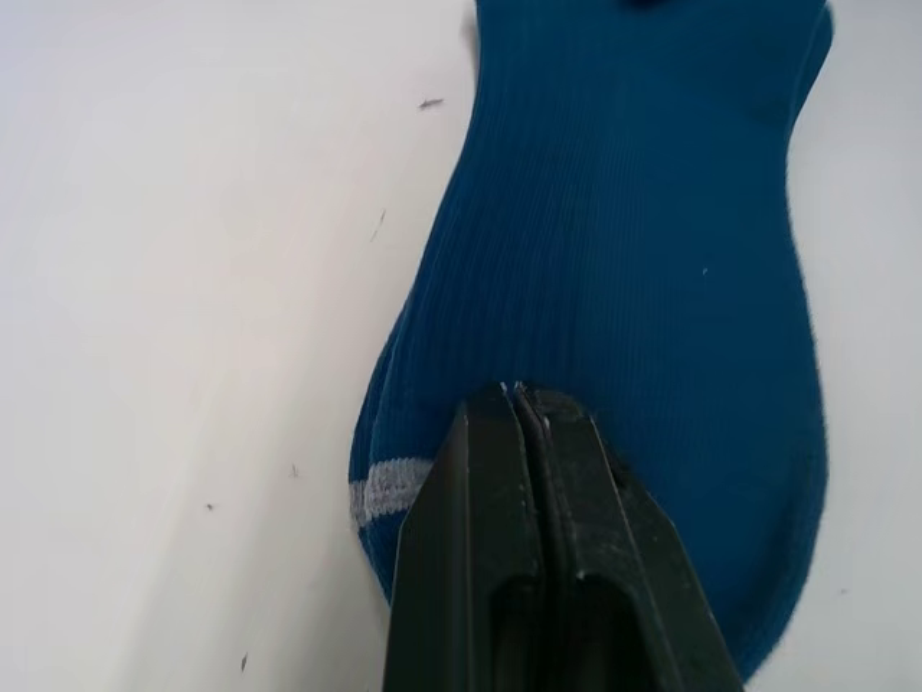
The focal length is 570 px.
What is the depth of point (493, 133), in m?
0.131
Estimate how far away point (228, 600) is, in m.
0.097
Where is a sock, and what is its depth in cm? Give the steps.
Position in the image: (610, 263)
Opposite edges: (422, 259), (811, 344)
Apparent span = sqrt((811 - 422)^2 + (344 - 259)^2) = 398 px
Physical span ≈ 8.2 cm
Distance = focal length * physical span / apparent span = 570 * 8.2 / 398 = 11.7 cm
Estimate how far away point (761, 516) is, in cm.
9.4
